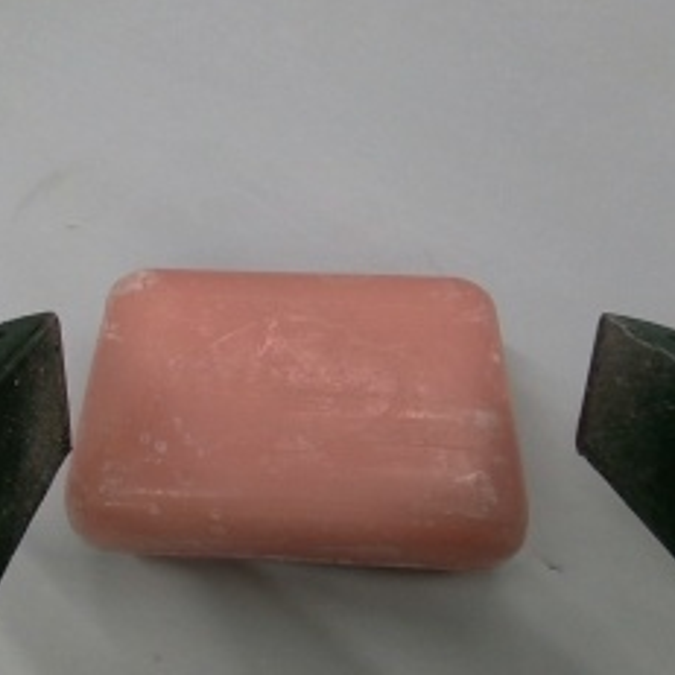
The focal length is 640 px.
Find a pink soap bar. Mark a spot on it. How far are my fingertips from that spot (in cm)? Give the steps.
Where the fingertips would meet: pixel (320, 361), depth ≈ 11.2 cm
Pink soap bar: pixel (299, 433), depth ≈ 10.6 cm
Ahead = object depth − fingertip depth = 10.6 − 11.2 = -0.6 cm
Right of the fingertips ≈ -0.4 cm
Down from the fingertips ≈ 1.2 cm
Total distance = √(ahead² + right² + down²) = √((-0.6)² + (-0.4)² + 1.2²) = 1.4 cm
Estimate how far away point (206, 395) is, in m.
0.11
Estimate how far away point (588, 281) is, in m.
0.15
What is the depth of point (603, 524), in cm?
12.5
